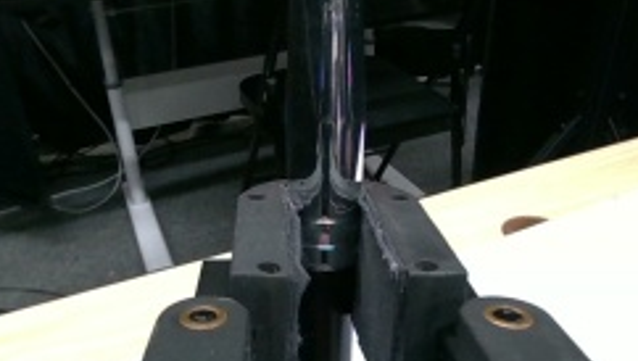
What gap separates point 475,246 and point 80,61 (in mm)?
1460

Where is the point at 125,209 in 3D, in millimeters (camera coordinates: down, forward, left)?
(83, 1597, 553)

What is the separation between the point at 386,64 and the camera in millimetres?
1388

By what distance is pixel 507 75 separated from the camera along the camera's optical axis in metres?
1.423

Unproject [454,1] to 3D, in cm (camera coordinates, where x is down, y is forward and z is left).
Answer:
(-35.3, 118.7, -26.6)

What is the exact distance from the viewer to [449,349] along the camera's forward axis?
76 mm

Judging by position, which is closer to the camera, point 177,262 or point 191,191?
point 177,262

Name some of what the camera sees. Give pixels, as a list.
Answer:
- chrome ferrule [325, 85]

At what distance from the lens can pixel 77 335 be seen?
0.349m

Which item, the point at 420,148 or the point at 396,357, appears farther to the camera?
the point at 420,148

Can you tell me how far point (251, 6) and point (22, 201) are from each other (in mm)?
797

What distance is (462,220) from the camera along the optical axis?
462 mm

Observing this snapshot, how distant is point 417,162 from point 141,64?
0.886m

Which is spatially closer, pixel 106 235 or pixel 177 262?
pixel 177 262

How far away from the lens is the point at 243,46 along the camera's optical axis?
151.4cm

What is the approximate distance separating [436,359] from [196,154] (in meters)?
1.845

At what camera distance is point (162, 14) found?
142.1 centimetres

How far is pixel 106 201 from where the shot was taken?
5.370 feet
